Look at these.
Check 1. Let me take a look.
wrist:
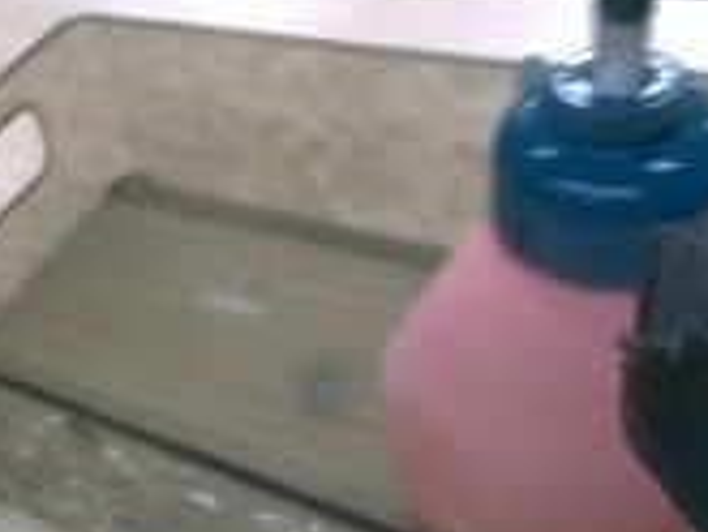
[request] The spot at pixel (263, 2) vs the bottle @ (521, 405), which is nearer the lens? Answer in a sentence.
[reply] Pretty sure it's the bottle @ (521, 405).
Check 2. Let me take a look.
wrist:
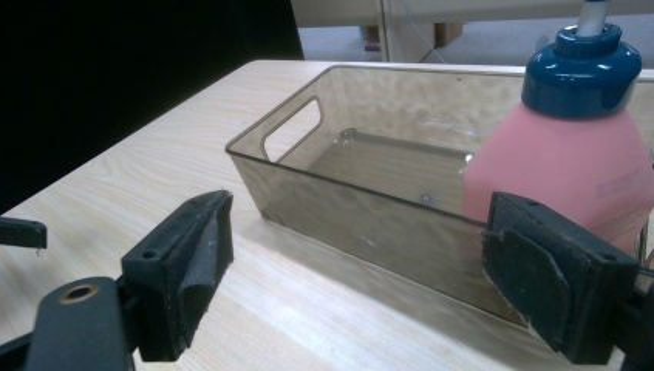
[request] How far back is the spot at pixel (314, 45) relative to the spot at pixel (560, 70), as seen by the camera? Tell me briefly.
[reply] 263.2 cm.
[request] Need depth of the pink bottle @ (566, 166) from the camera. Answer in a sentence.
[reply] The camera is 13.5 cm from the pink bottle @ (566, 166).
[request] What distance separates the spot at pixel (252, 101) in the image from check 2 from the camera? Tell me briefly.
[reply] Close to 51.5 cm.
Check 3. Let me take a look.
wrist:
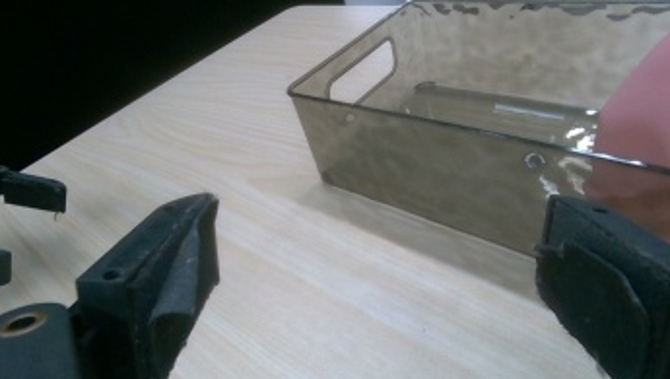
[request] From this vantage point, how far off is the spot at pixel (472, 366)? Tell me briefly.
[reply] About 19.2 cm.
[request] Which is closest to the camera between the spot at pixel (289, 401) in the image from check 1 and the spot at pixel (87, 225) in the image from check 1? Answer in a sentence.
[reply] I'd say the spot at pixel (289, 401) in the image from check 1.
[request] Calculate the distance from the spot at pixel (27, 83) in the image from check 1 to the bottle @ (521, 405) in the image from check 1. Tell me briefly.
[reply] Approximately 22.8 cm.
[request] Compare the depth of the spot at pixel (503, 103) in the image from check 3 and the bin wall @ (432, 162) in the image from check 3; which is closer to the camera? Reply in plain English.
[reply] The bin wall @ (432, 162) in the image from check 3, by the look of it.
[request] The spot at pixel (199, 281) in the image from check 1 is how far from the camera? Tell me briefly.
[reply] Maybe 33.5 cm.
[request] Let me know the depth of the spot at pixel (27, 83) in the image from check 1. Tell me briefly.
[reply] 31.8 cm or so.
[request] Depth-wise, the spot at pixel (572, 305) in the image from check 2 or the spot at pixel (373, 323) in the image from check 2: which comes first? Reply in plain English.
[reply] The spot at pixel (572, 305) in the image from check 2, by the look of it.
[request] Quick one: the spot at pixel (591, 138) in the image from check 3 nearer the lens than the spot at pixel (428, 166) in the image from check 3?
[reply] No
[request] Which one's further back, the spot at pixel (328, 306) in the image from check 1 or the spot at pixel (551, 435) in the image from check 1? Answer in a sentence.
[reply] The more distant is the spot at pixel (328, 306) in the image from check 1.
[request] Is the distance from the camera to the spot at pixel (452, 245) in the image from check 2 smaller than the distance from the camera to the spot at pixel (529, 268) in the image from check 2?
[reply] No
